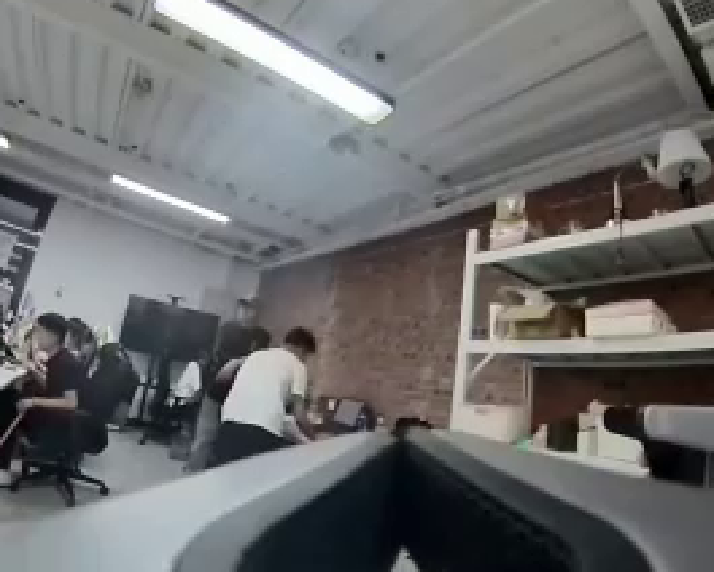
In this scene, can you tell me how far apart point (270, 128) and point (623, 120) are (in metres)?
2.55

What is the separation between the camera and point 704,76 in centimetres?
145.5

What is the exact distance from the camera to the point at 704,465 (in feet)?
0.77

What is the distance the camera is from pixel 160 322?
5.24m

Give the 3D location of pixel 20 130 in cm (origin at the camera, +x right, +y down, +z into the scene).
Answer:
(-329.7, -139.6, 317.7)

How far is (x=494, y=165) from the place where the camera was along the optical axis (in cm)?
299.6

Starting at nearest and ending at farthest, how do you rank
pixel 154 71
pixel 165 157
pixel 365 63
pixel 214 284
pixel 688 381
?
pixel 688 381 < pixel 365 63 < pixel 154 71 < pixel 165 157 < pixel 214 284

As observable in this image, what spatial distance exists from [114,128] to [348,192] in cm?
232.1

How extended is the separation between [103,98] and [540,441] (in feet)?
12.44

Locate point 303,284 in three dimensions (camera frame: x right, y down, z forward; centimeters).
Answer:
(-65.1, -1.1, 491.8)

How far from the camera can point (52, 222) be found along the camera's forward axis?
14.314ft

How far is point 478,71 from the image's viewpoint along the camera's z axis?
204.7 centimetres

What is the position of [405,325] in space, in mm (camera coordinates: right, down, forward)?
(393, 323, 3307)

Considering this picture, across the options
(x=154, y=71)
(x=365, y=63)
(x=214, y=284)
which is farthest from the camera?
(x=214, y=284)

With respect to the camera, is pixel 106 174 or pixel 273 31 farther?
pixel 106 174

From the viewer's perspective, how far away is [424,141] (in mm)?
2850

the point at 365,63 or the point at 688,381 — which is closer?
the point at 688,381

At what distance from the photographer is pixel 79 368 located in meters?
2.58

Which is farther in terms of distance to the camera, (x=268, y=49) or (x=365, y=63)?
(x=365, y=63)

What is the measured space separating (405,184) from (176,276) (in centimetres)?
362.7

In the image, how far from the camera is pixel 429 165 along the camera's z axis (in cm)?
316.5

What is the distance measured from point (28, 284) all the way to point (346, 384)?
12.951 feet

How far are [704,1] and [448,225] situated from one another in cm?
234.2
